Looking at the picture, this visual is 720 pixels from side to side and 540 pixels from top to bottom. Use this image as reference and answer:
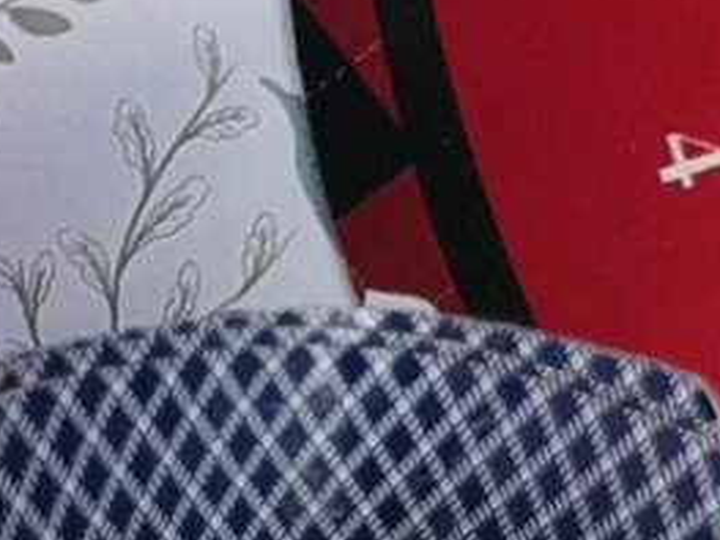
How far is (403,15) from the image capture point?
0.159m

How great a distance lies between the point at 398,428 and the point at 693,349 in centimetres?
11.3

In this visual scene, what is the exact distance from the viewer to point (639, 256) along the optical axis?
155mm

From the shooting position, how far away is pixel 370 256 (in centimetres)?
15.8

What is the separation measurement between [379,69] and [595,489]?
0.114 meters

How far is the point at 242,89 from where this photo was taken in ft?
0.535

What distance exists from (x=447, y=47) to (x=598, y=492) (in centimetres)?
11.5

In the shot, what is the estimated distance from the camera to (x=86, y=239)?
16.5cm

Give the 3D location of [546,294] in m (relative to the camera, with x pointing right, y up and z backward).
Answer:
(0.031, -0.004, -0.156)

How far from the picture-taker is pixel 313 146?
0.160 meters

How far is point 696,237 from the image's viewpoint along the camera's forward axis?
0.504 ft

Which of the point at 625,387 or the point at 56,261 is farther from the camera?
the point at 56,261

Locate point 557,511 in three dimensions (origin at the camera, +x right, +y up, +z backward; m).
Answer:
(0.012, -0.015, -0.056)

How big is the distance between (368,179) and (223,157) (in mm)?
26

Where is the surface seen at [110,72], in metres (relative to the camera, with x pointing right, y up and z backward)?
(-0.046, 0.036, -0.165)

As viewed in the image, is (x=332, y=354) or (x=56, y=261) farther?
(x=56, y=261)

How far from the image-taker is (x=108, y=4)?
0.166m

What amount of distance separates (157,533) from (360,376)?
1.6 centimetres

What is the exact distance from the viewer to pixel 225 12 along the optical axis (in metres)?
0.164

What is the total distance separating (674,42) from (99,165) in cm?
10.5

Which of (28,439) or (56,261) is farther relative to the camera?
(56,261)
